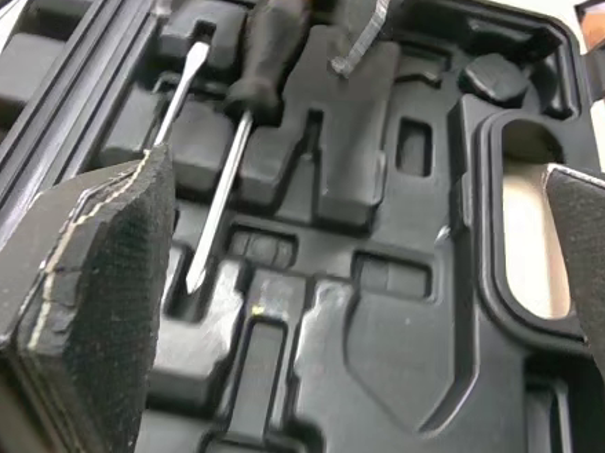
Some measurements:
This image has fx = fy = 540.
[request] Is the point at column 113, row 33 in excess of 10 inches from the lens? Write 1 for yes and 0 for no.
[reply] 0
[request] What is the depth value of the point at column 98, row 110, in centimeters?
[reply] Its depth is about 19.6 centimeters.
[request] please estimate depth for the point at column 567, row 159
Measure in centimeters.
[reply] 20.2 centimeters or so.
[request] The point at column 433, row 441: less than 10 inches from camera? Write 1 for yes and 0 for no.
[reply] 1
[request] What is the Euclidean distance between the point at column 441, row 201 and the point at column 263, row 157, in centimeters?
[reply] That's roughly 6.8 centimeters.
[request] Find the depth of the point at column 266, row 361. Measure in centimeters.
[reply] I'd estimate 15.7 centimeters.
